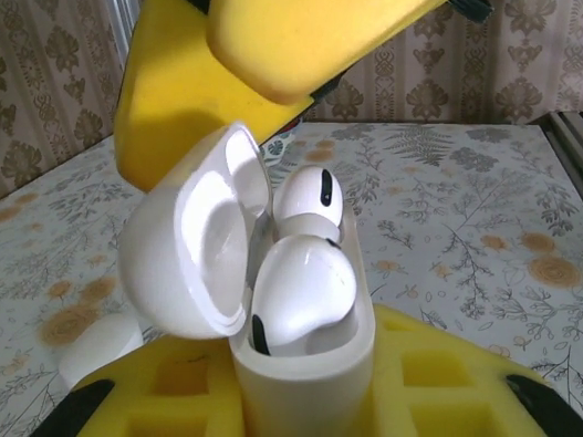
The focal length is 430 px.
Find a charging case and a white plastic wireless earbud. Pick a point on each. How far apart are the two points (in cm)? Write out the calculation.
Charging case: at (195, 240), depth ≈ 5.5 cm
White plastic wireless earbud: at (305, 282), depth ≈ 5.8 cm
Offset across the image ≈ 1.6 cm
Depth offset = 5.8 − 5.5 = 0.3 cm
Straight-line distance = √(offset across the image² + depth offset²) = √(1.6² + 0.3²) = 1.6 cm
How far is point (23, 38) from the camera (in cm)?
61.6
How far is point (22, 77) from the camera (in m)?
0.616
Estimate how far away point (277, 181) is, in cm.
54.6
